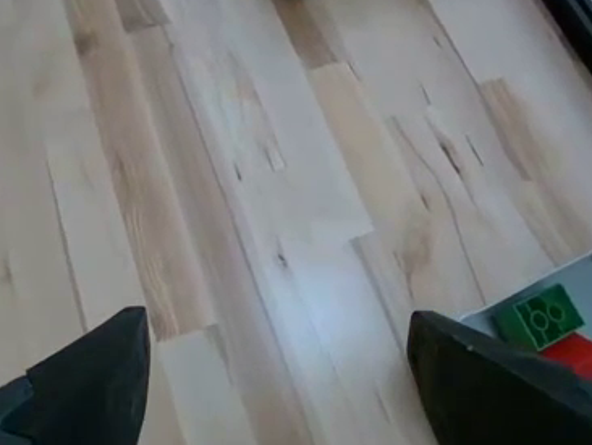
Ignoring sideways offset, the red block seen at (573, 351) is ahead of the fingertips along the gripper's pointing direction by 19.8 cm.
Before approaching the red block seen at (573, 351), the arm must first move 21.0 cm to the right and 13.1 cm down.
